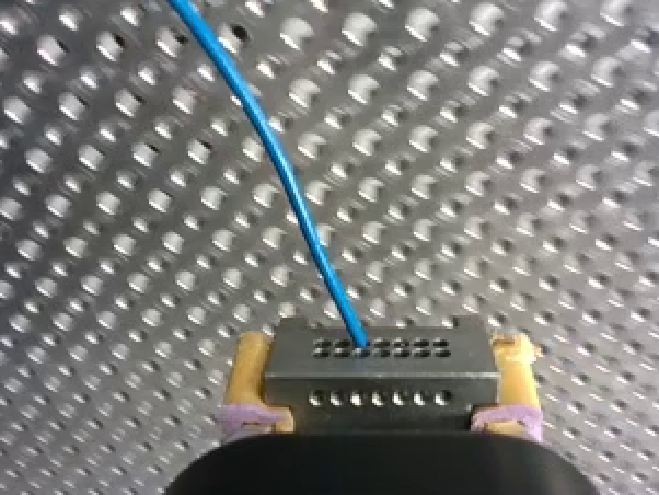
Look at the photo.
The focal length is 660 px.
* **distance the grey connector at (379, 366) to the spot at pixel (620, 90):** 6.1 in.
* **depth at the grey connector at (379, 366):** 4.4 in.
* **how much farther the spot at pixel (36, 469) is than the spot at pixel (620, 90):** 6.1 in.
